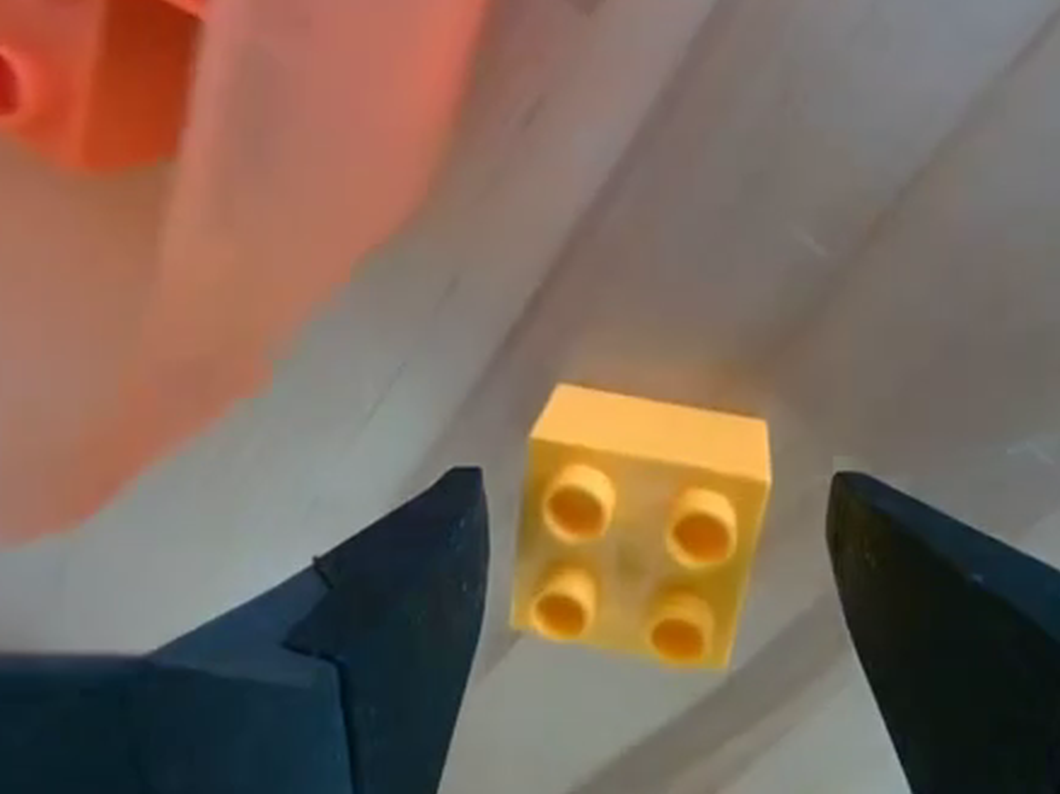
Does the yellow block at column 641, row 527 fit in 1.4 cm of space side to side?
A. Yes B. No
B. No

